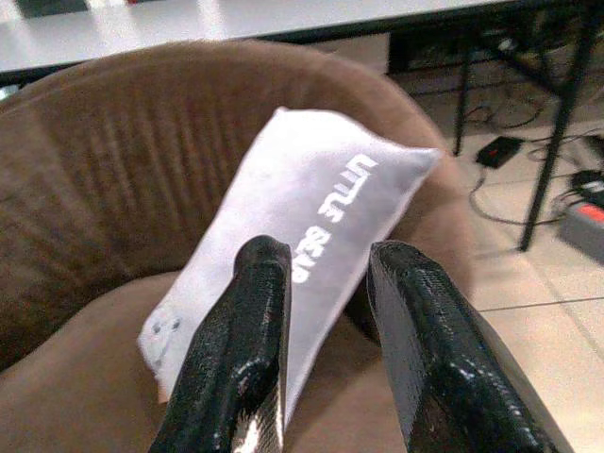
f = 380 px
(1) depth of pixel (350, 79)
a: 0.353 m
b: 0.147 m
c: 0.547 m
d: 0.228 m
Solution: c
(2) depth of pixel (218, 42)
a: 0.642 m
b: 0.337 m
Solution: a
(3) depth of pixel (302, 285)
a: 0.389 m
b: 0.713 m
Solution: a
